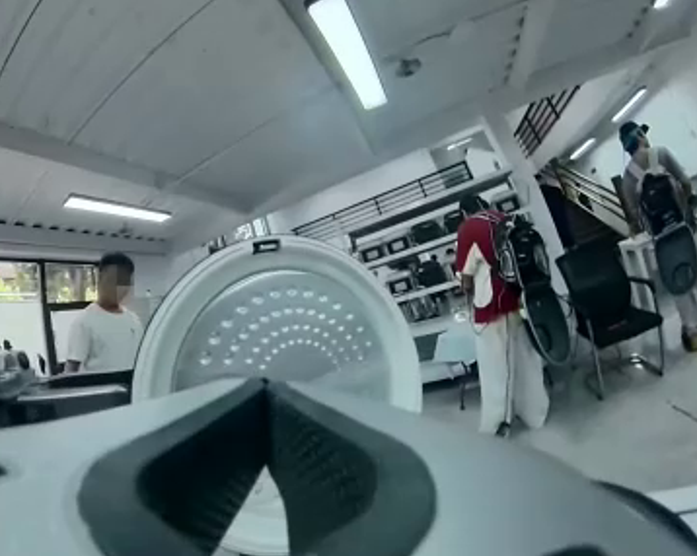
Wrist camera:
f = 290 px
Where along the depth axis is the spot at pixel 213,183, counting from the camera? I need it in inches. Around 122.2in.
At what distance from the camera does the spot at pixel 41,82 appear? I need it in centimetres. Close to 91.8cm.
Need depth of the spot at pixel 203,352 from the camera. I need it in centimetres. Approximately 21.0cm.
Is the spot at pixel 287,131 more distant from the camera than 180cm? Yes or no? yes
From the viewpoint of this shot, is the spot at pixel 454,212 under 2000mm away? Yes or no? no
